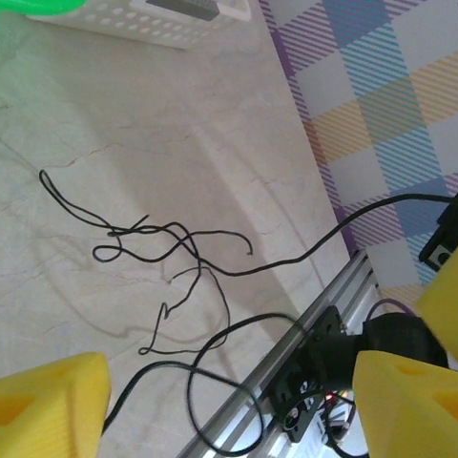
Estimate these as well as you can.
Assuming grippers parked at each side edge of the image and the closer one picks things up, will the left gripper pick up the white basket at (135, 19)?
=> yes
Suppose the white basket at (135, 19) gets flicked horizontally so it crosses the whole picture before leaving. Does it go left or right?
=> right
